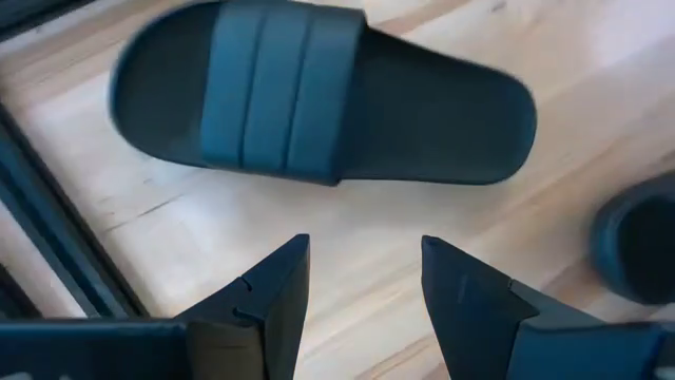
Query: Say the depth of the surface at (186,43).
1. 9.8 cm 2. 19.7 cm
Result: 2
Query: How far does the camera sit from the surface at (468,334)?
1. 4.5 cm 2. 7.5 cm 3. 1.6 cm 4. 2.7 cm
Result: 2
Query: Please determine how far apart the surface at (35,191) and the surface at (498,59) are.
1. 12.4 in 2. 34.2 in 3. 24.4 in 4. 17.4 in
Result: 1
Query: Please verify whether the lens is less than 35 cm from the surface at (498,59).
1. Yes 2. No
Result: 1
